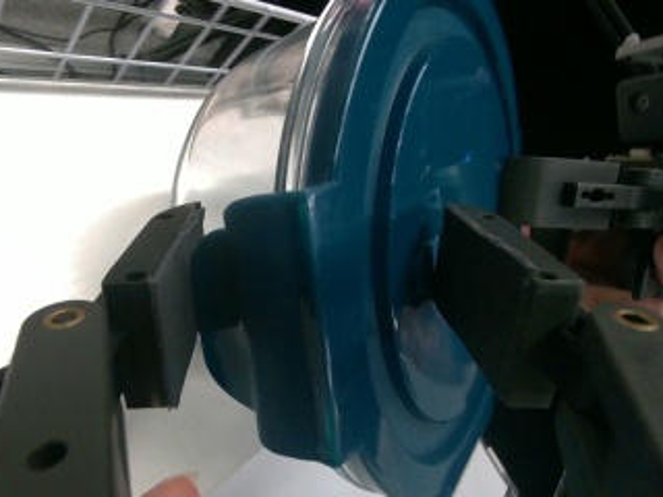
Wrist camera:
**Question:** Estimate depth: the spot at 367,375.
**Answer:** about 9.5 centimeters

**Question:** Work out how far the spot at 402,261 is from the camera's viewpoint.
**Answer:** about 10.5 centimeters

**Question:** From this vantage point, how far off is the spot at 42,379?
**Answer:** about 5.5 centimeters

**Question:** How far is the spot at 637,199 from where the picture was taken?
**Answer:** about 16.8 centimeters

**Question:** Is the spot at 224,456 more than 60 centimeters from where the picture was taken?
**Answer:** no

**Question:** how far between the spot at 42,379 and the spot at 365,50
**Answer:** about 7.8 centimeters

